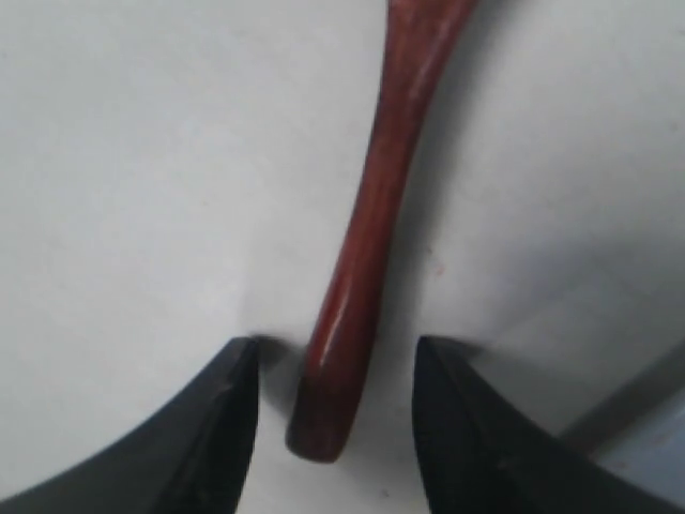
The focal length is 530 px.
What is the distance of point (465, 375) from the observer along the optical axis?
0.10 meters

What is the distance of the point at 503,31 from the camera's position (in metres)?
0.09

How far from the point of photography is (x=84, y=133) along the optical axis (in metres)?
0.10

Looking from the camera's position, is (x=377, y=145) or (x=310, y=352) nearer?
(x=377, y=145)

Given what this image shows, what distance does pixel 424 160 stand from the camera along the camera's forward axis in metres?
0.10

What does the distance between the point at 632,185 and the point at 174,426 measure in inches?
3.60

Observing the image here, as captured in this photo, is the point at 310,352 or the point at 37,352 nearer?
the point at 310,352

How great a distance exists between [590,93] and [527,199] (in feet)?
0.07

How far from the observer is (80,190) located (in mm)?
109

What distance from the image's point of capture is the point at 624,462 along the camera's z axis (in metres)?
0.14

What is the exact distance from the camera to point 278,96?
0.10 m

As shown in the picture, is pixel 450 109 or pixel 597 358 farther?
pixel 597 358

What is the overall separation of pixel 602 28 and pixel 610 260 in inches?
1.84

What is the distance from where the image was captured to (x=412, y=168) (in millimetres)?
102

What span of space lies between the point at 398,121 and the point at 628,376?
0.09 metres

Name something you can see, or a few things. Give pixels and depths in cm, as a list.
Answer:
- handle (369, 236): 9.3 cm

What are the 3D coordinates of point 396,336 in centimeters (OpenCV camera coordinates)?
(1.3, 2.4, 12.3)

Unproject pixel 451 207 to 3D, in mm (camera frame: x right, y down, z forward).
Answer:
(22, -6, 106)
